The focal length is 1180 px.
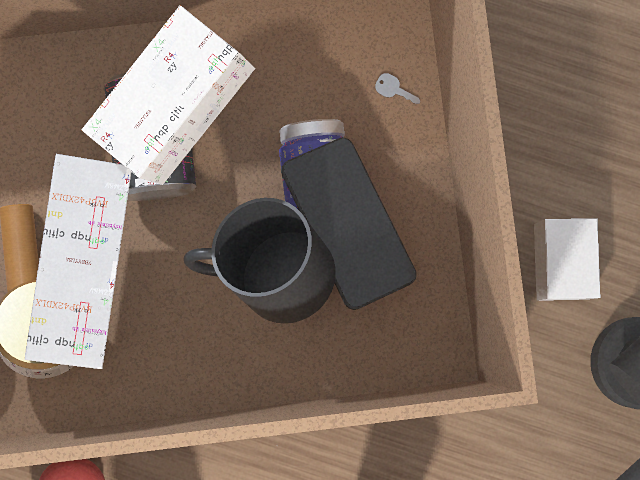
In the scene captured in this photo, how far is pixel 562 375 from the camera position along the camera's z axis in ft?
3.68

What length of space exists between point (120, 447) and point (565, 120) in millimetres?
539

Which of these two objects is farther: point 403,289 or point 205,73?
point 403,289

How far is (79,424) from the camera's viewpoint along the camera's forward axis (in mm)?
1104

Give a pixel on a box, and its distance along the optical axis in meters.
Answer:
[567,259], 1.080 meters

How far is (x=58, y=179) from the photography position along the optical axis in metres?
0.94

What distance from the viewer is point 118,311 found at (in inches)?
43.85

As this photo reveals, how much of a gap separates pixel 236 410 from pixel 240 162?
236 millimetres

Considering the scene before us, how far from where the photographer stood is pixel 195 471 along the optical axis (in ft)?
3.63

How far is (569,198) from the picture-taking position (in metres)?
1.14

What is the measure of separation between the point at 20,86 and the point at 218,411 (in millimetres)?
364

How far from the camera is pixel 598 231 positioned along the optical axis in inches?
44.65

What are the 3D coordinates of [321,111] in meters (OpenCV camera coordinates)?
(0.001, -0.124, 1.134)

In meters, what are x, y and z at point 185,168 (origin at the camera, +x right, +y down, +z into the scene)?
(-0.122, -0.065, 1.068)

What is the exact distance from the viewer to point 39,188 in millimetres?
1121

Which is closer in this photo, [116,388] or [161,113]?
[161,113]

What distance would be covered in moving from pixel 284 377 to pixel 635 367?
323 millimetres

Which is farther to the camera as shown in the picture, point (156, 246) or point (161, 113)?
point (156, 246)
